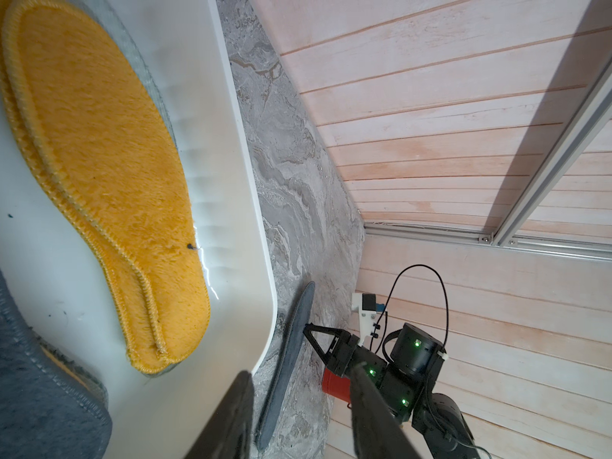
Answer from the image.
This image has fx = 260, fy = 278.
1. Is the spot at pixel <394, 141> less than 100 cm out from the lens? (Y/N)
Y
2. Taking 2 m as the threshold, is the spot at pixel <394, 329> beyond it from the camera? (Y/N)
N
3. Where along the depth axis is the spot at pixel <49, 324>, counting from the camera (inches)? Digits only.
6.1
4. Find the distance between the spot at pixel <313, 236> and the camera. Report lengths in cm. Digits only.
49.0
